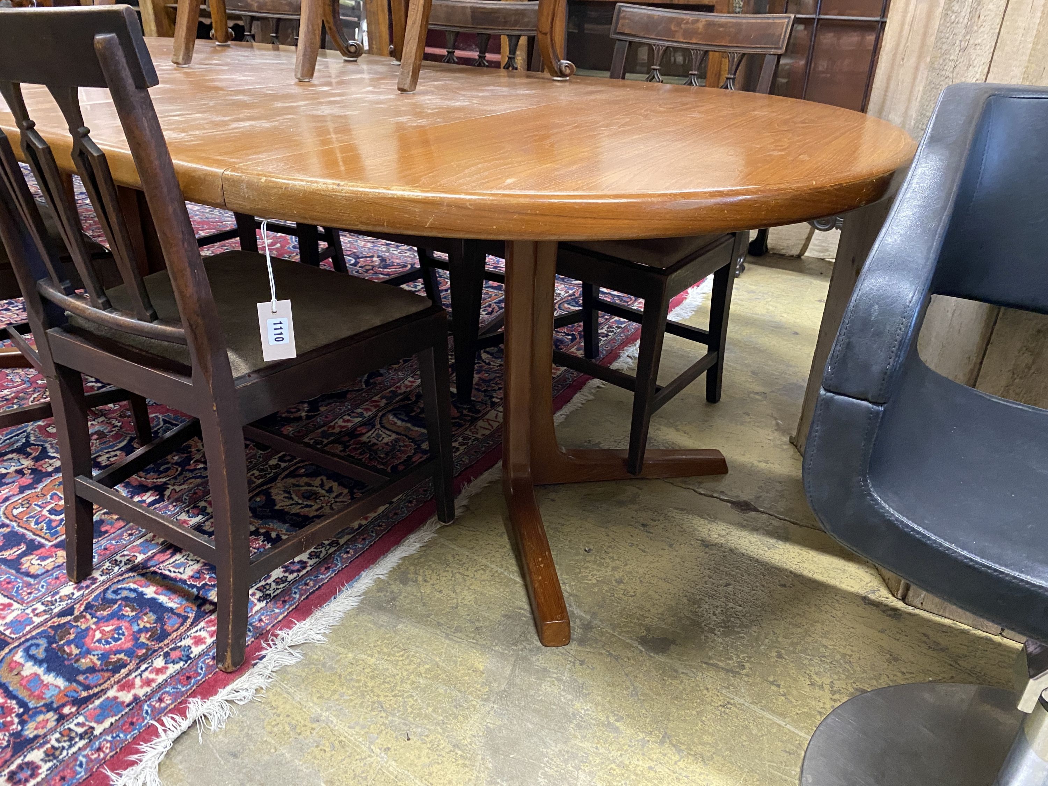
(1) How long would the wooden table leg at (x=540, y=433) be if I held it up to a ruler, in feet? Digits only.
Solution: 2.0
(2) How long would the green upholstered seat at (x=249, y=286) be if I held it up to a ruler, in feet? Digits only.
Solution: 1.6
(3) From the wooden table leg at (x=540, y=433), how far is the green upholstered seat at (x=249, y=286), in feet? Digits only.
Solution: 1.7
